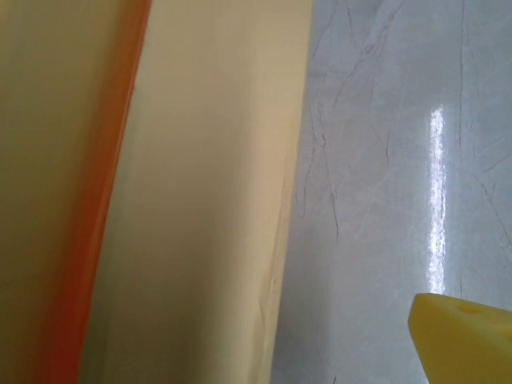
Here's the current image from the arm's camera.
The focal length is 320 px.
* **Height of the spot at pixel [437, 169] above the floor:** 0.000 m
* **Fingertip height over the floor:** 0.076 m
